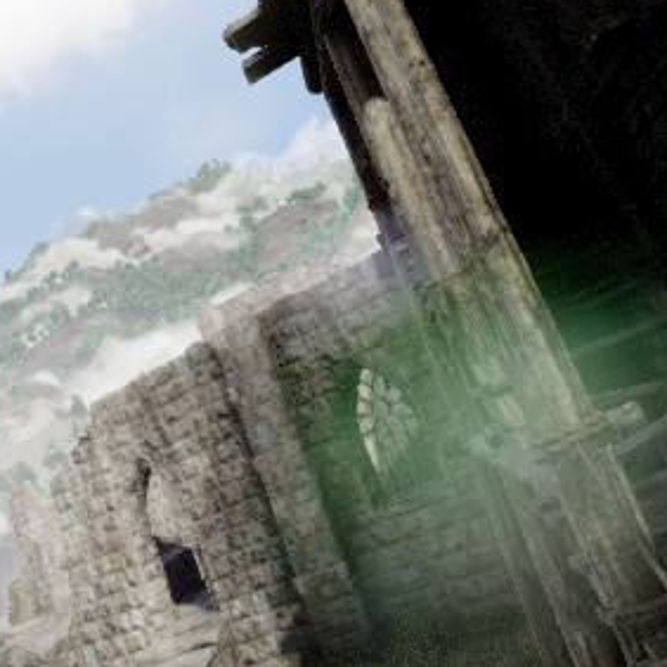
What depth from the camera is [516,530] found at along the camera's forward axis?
374 inches

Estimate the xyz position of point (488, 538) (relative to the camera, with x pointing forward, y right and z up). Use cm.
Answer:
(1619, 295, -382)

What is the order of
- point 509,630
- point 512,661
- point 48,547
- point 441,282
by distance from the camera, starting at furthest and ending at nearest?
point 48,547, point 509,630, point 512,661, point 441,282

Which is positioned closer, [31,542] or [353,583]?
[353,583]

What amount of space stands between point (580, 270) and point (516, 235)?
89 centimetres

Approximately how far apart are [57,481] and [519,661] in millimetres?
12965

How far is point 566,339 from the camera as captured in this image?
9.74 meters

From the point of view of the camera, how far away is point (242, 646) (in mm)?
18964

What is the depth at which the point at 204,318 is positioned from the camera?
42.9 metres

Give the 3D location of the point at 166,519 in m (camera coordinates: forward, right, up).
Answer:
(32.62, -7.03, -7.30)

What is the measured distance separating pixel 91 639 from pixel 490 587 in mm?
10993

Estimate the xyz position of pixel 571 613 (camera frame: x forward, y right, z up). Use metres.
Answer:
(7.21, 1.98, -2.29)

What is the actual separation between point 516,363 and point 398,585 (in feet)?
42.5

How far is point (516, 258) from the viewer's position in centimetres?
521

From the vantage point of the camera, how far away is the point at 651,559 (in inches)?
172

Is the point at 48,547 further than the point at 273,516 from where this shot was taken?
Yes

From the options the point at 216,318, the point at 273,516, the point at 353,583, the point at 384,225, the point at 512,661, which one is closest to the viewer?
the point at 384,225

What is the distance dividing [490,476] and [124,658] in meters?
14.7

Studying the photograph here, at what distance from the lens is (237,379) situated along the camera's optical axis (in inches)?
718

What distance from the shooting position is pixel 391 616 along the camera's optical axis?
1724 centimetres

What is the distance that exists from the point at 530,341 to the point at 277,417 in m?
13.1

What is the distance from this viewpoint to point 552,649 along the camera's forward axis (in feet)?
31.1

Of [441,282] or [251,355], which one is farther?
[251,355]
